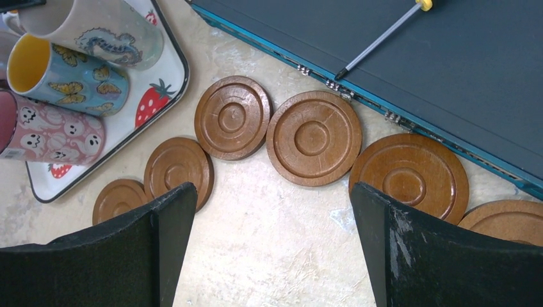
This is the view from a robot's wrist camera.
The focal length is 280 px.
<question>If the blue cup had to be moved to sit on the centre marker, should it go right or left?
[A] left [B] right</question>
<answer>B</answer>
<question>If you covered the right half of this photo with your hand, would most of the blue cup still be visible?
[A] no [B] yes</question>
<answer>B</answer>
